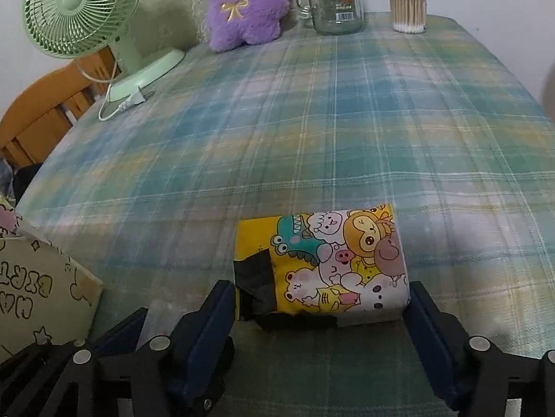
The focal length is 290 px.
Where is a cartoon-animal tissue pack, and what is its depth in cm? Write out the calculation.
Pixel: (333, 268)
Opposite edges: (235, 279), (404, 260)
Apparent size = √((404 − 235)² + (279 − 260)²) = 170 px
Real size ≈ 7.2 cm
Distance = focal length × real size / apparent size = 290 × 7.2 / 170 = 12.3 cm
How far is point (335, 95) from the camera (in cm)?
24.5
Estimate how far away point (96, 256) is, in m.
0.172
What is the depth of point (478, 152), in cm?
17.7
